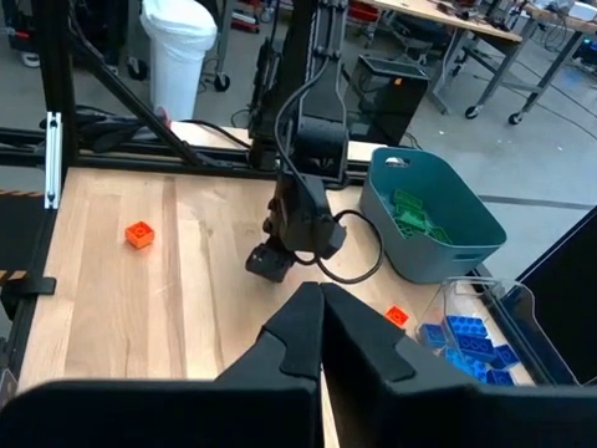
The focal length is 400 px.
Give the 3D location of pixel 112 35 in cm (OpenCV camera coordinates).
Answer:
(-112.5, -113.7, 238.9)

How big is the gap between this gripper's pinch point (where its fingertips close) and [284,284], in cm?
53.8

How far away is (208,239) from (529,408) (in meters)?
0.650

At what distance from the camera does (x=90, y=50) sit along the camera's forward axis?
587 mm

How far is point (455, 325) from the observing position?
0.641 m

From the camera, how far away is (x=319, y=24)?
1.599 ft

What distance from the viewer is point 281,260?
546 mm

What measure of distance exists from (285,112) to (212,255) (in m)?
0.277

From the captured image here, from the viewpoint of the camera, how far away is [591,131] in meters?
4.301

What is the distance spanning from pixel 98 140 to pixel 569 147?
425.5 cm

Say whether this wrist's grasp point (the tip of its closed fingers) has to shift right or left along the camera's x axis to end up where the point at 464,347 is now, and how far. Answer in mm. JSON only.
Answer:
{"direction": "right", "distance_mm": 242}

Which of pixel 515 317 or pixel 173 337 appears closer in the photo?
pixel 173 337

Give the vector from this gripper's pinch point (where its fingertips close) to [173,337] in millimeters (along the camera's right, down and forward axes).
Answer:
(-171, 130, 413)

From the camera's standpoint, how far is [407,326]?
0.651 meters

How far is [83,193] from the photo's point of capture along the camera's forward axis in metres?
0.658

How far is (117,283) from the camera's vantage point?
55.6 centimetres

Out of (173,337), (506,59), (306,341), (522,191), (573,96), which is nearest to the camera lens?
(306,341)

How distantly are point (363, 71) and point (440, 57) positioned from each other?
1.696 metres

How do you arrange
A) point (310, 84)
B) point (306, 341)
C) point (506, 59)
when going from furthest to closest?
point (506, 59) > point (310, 84) > point (306, 341)

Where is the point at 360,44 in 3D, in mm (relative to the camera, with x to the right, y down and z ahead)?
(582, -1717, 3876)

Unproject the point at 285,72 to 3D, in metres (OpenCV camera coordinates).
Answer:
(-0.021, -0.237, 0.635)

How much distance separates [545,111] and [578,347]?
365.3cm

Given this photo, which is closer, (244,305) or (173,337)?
(173,337)

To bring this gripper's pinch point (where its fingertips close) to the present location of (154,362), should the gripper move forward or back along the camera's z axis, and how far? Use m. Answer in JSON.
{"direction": "forward", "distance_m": 0.382}

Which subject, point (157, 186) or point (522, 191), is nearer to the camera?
point (157, 186)

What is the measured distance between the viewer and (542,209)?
2.810 metres

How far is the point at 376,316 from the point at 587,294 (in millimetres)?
1799
